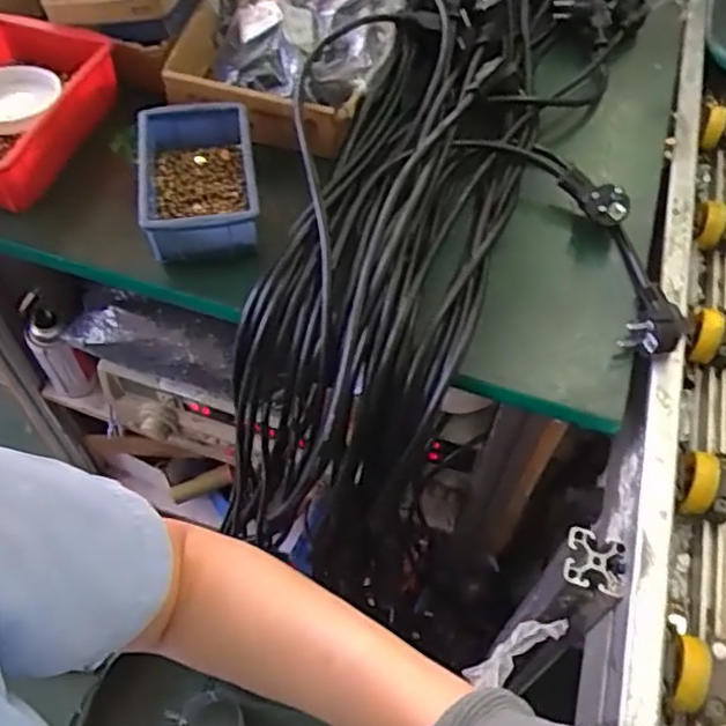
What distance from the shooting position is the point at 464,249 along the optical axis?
0.606 metres

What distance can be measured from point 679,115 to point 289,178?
0.418 m

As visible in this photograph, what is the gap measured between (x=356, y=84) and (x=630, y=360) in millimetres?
353

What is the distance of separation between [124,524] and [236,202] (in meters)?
0.349

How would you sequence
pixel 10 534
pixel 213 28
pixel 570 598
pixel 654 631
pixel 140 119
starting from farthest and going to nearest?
pixel 213 28
pixel 140 119
pixel 570 598
pixel 654 631
pixel 10 534

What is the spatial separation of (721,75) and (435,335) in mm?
559

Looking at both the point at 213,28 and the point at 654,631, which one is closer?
the point at 654,631

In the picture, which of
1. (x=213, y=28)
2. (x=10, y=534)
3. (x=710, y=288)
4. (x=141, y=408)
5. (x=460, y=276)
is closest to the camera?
(x=10, y=534)

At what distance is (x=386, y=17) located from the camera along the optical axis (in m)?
0.724

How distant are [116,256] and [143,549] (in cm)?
34.0

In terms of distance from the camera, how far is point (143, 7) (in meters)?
0.666

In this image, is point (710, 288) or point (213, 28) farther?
point (213, 28)

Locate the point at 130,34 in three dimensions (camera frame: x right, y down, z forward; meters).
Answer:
(-0.221, -0.312, 0.686)

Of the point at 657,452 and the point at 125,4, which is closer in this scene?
the point at 657,452

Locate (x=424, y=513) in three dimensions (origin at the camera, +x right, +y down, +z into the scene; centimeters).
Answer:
(7.7, 18.7, 89.5)

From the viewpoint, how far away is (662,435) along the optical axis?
0.528 meters

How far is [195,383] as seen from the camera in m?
0.801

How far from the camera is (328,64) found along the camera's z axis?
0.710 meters

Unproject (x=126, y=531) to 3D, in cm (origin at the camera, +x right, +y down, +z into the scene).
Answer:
(-11.6, 8.2, 35.4)

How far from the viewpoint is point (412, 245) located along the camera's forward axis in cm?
59.5

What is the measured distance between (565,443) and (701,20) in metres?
0.567

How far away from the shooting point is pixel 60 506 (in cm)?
31.6

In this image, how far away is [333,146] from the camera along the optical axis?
0.687 meters
